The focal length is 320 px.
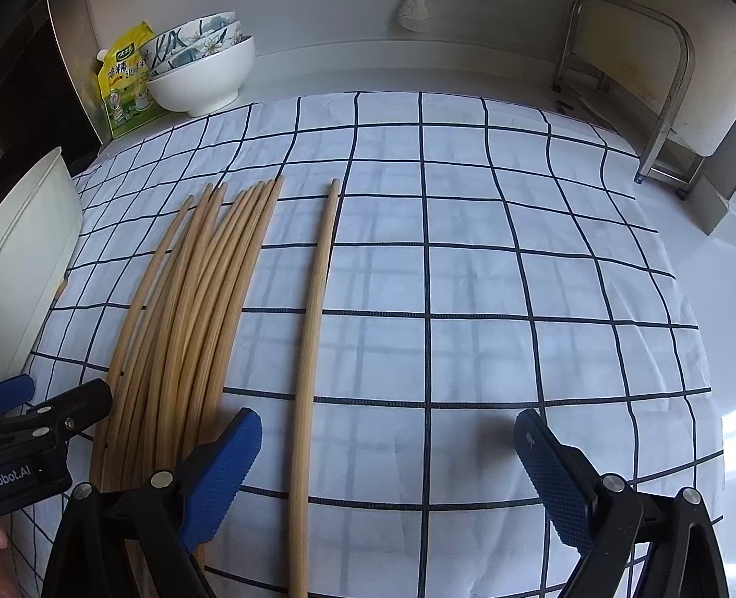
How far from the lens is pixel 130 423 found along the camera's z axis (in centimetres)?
11.0

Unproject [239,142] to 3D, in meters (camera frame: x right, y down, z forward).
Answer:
(-0.105, -0.130, 0.224)

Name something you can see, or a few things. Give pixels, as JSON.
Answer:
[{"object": "metal rack", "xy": [646, 81]}, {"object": "yellow seasoning pouch", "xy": [124, 86]}]

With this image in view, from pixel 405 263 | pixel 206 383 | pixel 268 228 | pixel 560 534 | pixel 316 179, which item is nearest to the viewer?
pixel 560 534

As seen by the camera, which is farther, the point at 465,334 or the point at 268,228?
the point at 268,228

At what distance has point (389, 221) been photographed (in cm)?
16.4

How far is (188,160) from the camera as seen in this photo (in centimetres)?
22.4

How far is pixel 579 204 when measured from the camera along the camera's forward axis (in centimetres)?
17.0

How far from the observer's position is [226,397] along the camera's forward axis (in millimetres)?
119

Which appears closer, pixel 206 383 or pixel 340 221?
pixel 206 383

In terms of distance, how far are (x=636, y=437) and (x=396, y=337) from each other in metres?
0.118

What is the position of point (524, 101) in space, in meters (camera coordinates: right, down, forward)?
(0.164, -0.222, 0.272)

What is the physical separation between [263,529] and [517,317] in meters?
0.134

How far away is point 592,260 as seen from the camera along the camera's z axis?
142mm

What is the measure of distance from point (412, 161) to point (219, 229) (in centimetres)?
12.5

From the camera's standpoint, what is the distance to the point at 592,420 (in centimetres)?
10.0

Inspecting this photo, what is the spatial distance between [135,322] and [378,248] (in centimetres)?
13.6

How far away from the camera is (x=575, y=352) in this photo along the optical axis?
0.117 meters
